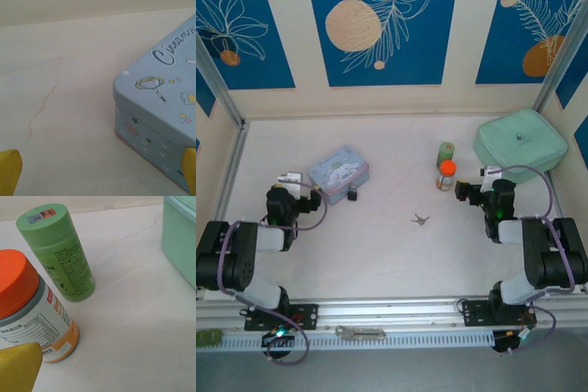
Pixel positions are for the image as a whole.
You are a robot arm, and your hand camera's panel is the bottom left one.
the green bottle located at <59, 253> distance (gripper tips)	11 cm.
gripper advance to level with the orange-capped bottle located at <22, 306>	2 cm.
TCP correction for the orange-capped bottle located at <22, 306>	7 cm to the left and 2 cm up.
